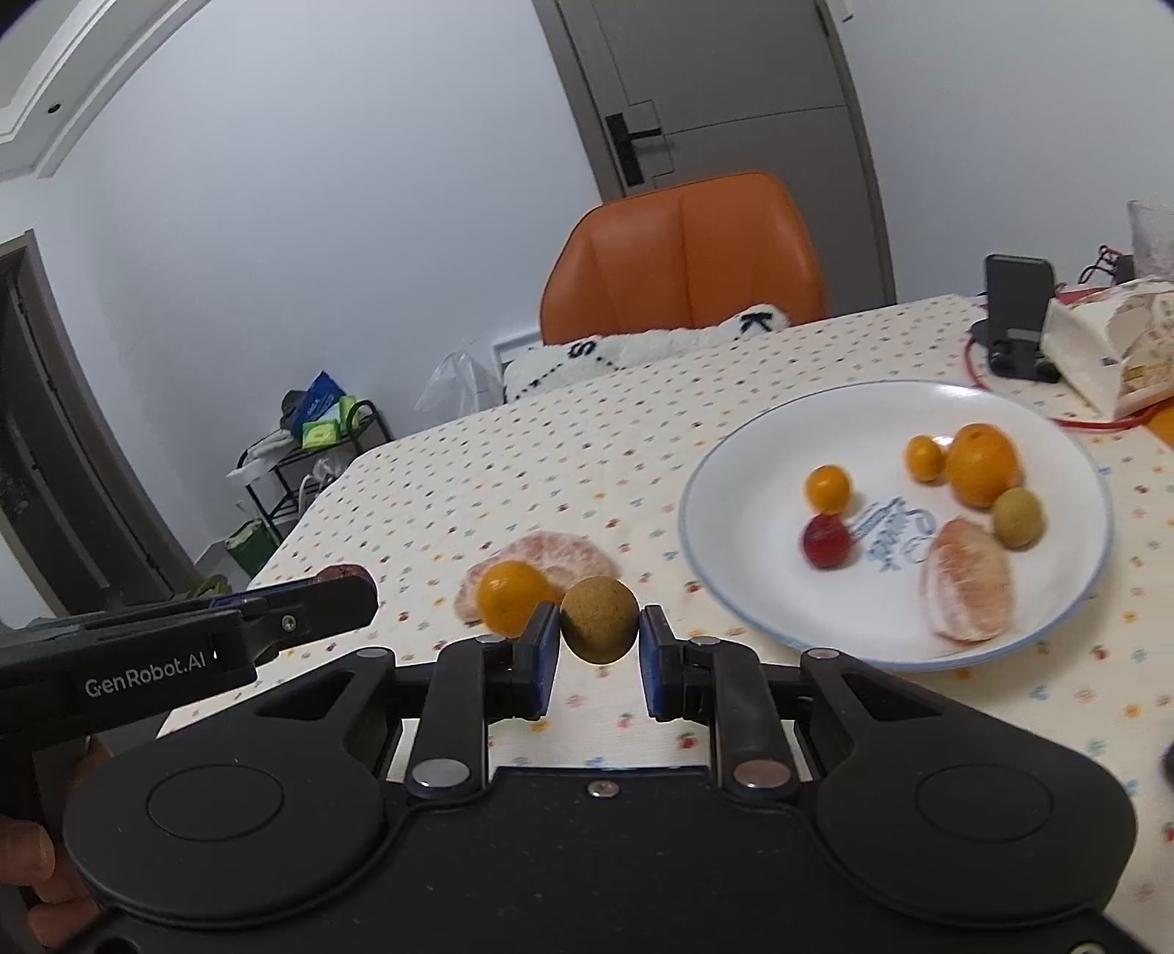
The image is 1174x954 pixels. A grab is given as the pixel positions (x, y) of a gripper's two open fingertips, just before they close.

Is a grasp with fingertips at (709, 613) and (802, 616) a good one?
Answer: No

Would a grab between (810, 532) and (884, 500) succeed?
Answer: No

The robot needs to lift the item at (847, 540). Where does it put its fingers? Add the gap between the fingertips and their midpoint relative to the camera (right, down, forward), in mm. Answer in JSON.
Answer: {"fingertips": [[784, 569], [866, 534]], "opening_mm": 44, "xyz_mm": [102, 31, 237]}

